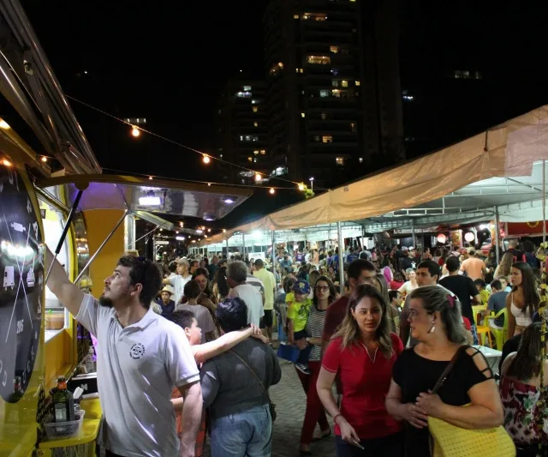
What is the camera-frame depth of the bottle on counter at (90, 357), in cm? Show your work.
Opposite edges: (90, 346), (90, 372)
True size across the line of sight ≈ 29.3 cm
Size in the image = 372 - 346 = 26 px
Focal length ≈ 470 px
Distance = focal length * true size / size in the image = 470 * 29.3 / 26 = 529.7 cm
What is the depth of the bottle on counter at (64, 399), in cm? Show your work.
Opposite edges: (61, 376), (64, 421)
True size across the line of sight ≈ 30.0 cm
Size in the image = sqrt((64 - 61)^2 + (421 - 376)^2) = 45 px
Distance = focal length * true size / size in the image = 470 * 30.0 / 45 = 313.3 cm
